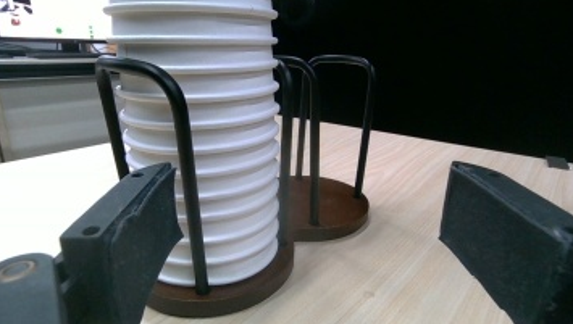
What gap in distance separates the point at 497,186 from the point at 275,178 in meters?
0.13

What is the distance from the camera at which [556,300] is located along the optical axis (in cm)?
6.6

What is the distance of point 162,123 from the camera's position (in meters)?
0.16

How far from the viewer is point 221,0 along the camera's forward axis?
0.15 meters

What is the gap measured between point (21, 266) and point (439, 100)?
1207 mm

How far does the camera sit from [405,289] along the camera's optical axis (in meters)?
0.21

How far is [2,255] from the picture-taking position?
0.23 meters

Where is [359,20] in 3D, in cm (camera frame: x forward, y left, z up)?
(125.6, -25.9, 51.0)

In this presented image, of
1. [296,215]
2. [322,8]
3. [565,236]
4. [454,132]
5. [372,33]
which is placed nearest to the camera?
[565,236]

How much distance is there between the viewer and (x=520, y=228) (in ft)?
0.23

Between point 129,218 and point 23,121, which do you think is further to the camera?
point 23,121

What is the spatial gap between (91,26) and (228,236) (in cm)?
173.8

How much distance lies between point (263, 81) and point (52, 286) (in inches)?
5.34

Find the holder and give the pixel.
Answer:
(255, 278)

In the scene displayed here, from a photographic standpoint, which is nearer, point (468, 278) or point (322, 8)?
point (468, 278)

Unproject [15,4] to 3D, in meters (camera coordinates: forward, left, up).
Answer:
(1.341, 1.086, 0.634)

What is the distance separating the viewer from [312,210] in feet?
0.84

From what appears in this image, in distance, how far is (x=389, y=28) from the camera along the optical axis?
1179 mm
